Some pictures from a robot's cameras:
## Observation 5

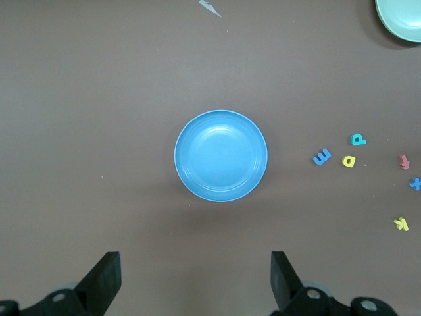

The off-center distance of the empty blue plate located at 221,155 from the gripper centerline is 0.030m right.
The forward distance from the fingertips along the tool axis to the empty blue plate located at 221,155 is 0.398m.
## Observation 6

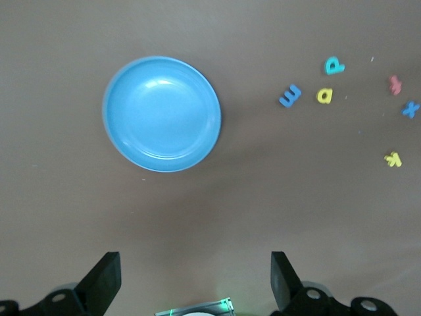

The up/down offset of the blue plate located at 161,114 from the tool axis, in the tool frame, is 0.119m up.
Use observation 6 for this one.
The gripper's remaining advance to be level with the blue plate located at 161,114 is 0.296m.
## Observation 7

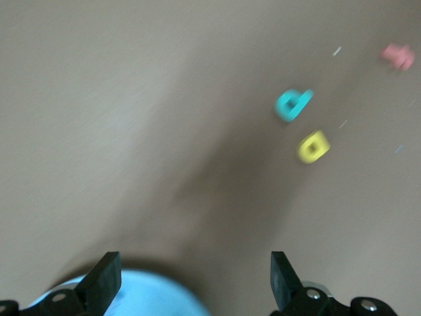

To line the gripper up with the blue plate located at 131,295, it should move 0.070m left and 0.080m down.
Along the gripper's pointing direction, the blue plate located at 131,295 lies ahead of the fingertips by 0.082m.
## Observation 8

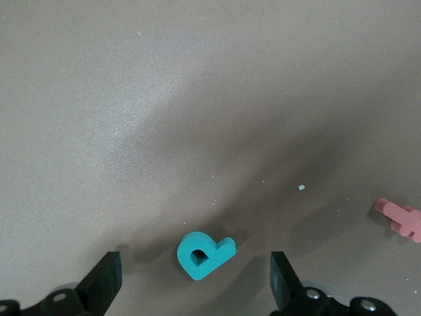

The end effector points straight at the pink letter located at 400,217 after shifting 0.122m right and 0.030m up.
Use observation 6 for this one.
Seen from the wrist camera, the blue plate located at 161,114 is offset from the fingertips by 0.080m left.
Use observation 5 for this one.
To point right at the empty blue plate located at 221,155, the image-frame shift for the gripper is up.
